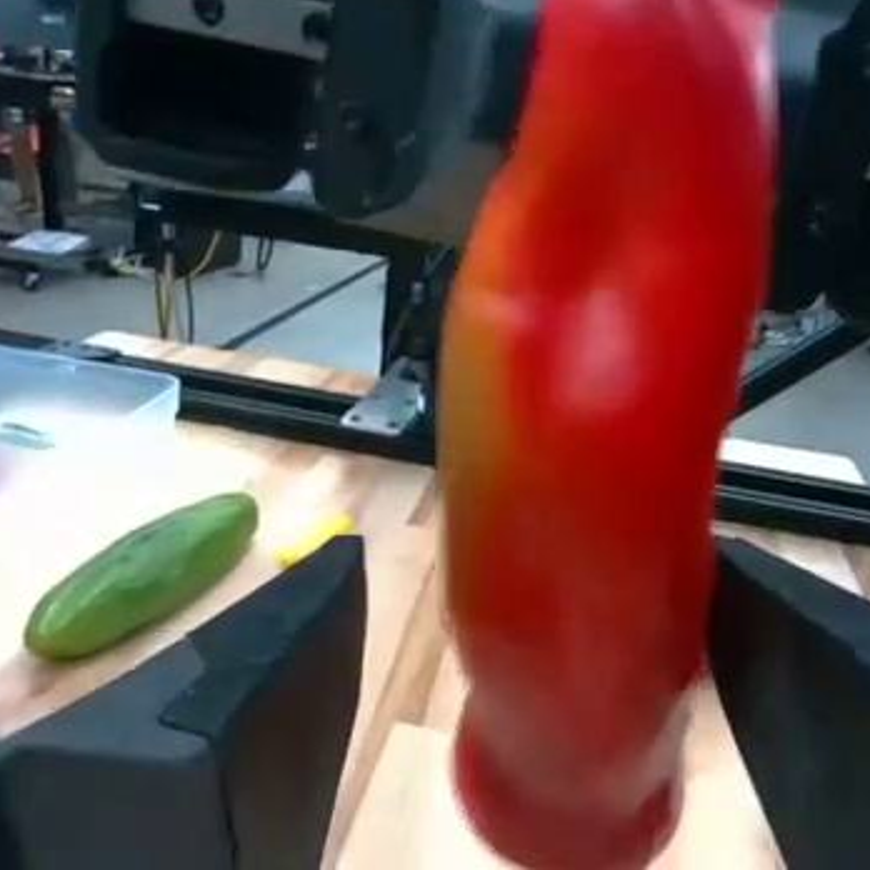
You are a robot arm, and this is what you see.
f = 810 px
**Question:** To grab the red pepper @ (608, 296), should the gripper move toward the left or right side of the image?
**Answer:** right

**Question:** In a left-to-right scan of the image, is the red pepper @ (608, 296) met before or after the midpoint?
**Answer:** after

